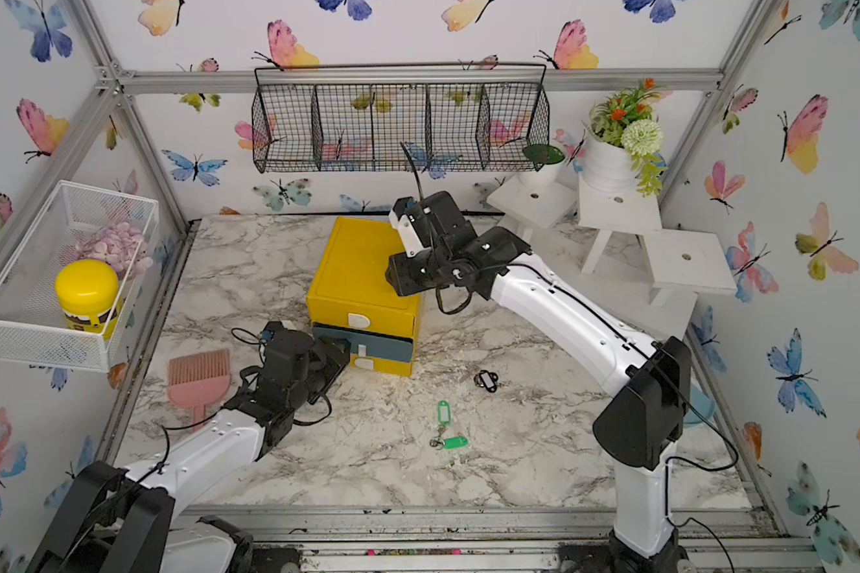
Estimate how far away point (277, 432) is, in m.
0.65
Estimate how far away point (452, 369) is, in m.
0.98
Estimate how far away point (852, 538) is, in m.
0.71
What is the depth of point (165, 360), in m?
0.99
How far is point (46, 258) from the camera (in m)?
0.76
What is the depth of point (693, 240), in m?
0.98
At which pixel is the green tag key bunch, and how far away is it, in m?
(444, 409), 0.928 m
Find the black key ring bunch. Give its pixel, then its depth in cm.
(487, 379), 96.3 cm
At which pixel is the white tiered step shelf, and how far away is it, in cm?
(656, 276), 92.9 cm
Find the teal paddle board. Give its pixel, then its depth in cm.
(702, 406), 93.2 cm
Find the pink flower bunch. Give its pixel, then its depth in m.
(119, 245), 0.701 m
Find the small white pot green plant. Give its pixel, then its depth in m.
(543, 160), 1.041 m
